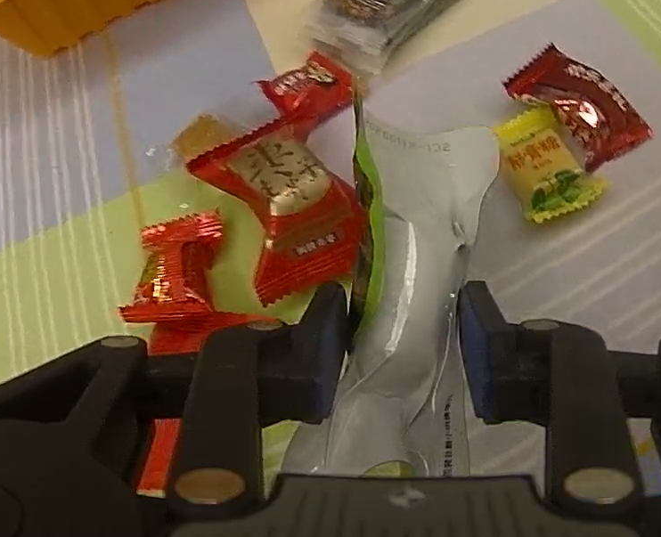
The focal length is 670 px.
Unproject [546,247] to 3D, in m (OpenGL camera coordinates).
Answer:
(0.073, 0.006, -0.219)

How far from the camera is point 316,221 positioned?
0.211m

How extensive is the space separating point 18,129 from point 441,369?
0.240 m

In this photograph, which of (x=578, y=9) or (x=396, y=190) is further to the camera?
(x=578, y=9)

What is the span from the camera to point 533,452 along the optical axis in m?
0.192

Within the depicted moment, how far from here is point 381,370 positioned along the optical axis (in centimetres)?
14.2

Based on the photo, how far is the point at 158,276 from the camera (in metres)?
0.218

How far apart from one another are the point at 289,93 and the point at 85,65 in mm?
120

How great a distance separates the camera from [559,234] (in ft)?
0.723

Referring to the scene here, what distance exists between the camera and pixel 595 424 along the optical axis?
0.244 ft

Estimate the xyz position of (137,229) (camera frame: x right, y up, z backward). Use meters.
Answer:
(-0.075, 0.013, -0.252)

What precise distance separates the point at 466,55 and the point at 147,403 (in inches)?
8.38

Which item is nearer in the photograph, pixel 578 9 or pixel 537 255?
pixel 537 255

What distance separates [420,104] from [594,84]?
0.226ft

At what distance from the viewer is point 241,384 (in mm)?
89

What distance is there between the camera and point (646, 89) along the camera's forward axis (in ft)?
0.778

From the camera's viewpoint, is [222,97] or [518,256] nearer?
[518,256]
